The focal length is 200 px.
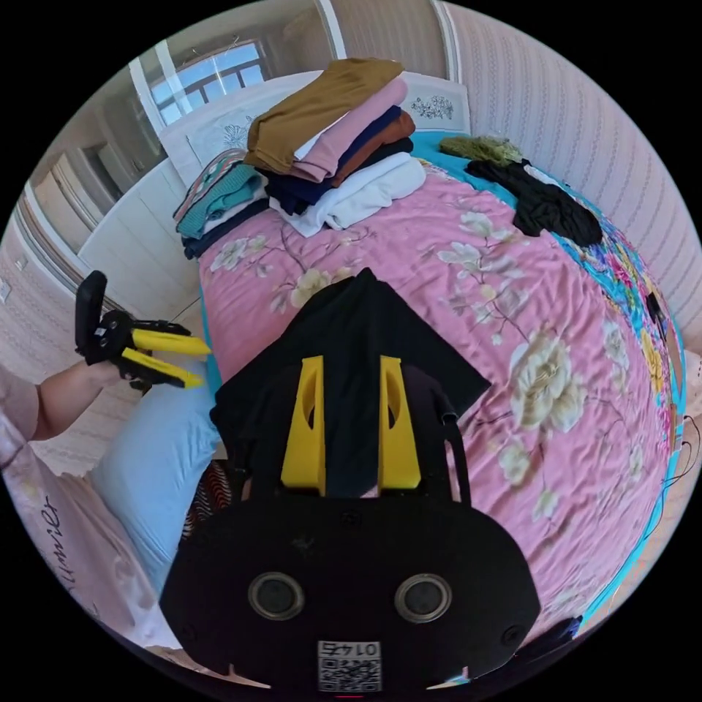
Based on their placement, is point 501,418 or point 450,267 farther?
point 450,267

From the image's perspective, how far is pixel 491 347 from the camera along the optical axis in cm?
27.4

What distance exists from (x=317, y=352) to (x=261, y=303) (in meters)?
0.172

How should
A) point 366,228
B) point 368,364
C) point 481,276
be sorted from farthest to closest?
point 366,228
point 481,276
point 368,364

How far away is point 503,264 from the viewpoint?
322 mm

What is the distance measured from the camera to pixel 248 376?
11.14 inches

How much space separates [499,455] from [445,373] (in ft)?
0.445

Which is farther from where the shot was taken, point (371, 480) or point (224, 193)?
point (224, 193)

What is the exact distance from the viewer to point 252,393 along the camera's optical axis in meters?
0.273

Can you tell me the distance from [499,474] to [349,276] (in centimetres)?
37.5

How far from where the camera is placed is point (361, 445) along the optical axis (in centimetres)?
23.0

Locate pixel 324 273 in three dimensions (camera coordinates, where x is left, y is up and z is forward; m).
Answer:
(0.049, 0.150, 0.348)

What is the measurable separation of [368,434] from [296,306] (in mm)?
236

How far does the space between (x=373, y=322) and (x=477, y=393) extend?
0.168 metres

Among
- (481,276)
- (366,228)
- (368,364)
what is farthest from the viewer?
(366,228)

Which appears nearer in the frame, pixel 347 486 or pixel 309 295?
pixel 347 486

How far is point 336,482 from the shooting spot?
0.219 m

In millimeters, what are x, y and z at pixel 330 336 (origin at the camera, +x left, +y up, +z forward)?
(29, 30, 282)

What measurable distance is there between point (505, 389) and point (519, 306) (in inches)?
6.46

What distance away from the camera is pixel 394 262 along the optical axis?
1.144ft

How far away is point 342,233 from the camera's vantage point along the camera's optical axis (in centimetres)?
39.2

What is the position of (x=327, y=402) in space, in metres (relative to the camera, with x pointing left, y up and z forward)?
(0.030, -0.056, 0.253)

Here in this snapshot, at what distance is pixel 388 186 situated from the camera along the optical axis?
14.86 inches
